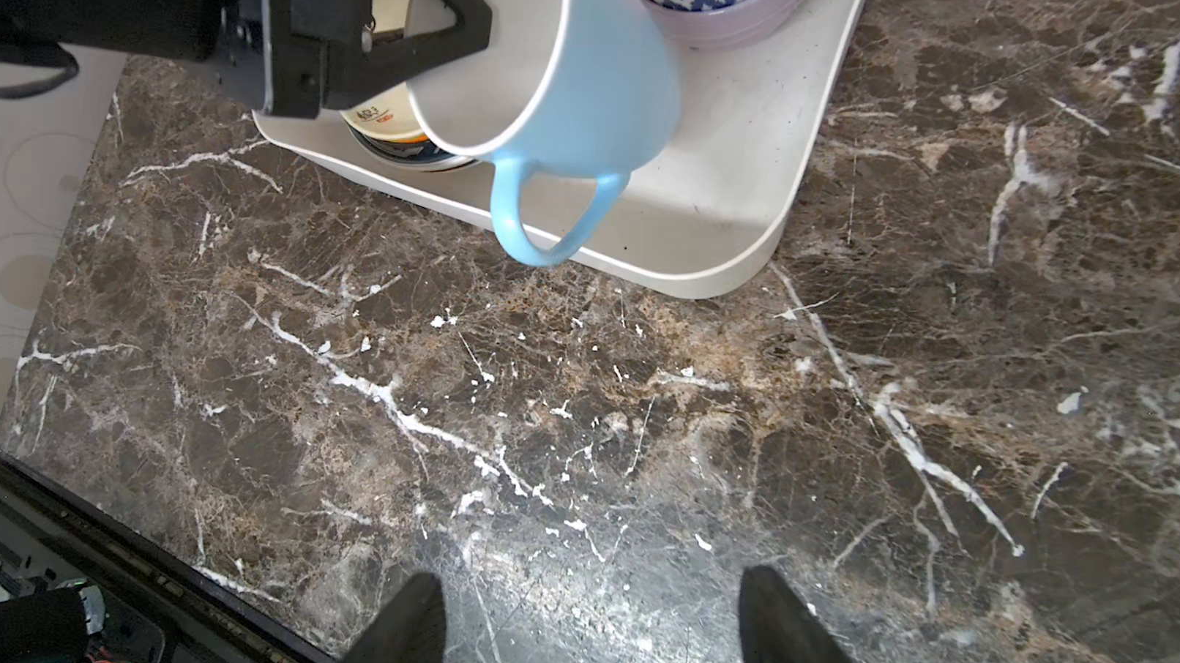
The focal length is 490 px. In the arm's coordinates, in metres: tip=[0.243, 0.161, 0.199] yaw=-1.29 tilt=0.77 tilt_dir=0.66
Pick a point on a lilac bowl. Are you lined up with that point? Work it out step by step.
Lilac bowl: pixel (735, 25)
Where the gripper would land, going straight down: (708, 494)
Error right in the picture ≈ 0.034 m
Error up in the picture ≈ 0.220 m
Picture right, in the arm's axes = (cos(yaw), sin(yaw)) = (cos(-1.29), sin(-1.29)) = (0.277, -0.961)
Picture up, in the arm's axes = (-sin(yaw), cos(yaw)) = (0.961, 0.277)
Move = error right × picture right + error up × picture up = 0.034 × (0.277, -0.961) + 0.220 × (0.961, 0.277) = (0.221, 0.028) m
Target = tip + move = (0.243, 0.161) + (0.221, 0.028) = (0.464, 0.189) m
Length of the move = √(0.221² + 0.028²) = 0.223 m
Lined up (within 0.02 m)? 0.223 ≥ 0.02, so no
